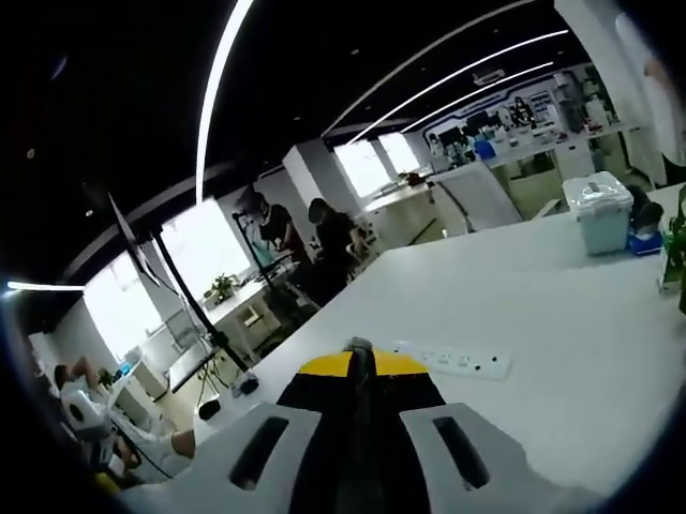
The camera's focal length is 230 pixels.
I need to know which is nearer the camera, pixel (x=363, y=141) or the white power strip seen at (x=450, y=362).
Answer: I'd say the white power strip seen at (x=450, y=362).
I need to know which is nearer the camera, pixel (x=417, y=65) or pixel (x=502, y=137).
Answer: I'd say pixel (x=502, y=137).
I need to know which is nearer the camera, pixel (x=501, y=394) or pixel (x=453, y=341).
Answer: I'd say pixel (x=501, y=394).
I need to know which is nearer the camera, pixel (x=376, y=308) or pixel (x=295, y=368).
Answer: I'd say pixel (x=295, y=368).
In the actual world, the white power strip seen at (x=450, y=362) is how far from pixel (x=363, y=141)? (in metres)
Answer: Somewhere around 5.676 m.
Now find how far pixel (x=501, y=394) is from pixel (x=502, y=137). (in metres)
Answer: Approximately 3.031 m.
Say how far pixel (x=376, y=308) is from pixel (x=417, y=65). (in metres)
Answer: I'd say 4.200 m.
